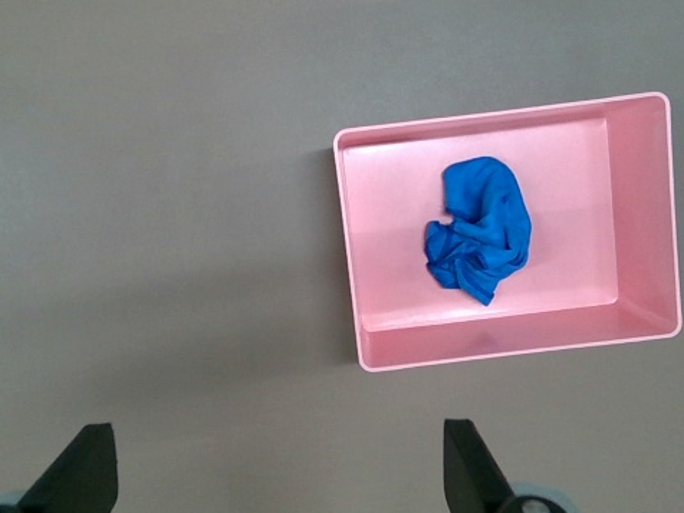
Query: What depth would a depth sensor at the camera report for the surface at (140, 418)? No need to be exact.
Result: roughly 67 cm
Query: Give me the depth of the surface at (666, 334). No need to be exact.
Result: roughly 58 cm
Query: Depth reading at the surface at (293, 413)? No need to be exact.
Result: roughly 67 cm
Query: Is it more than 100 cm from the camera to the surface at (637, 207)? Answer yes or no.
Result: no
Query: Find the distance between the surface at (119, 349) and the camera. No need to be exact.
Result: roughly 66 cm
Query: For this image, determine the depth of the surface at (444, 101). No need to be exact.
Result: roughly 62 cm
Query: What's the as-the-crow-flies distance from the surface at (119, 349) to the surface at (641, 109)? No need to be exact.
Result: roughly 63 cm
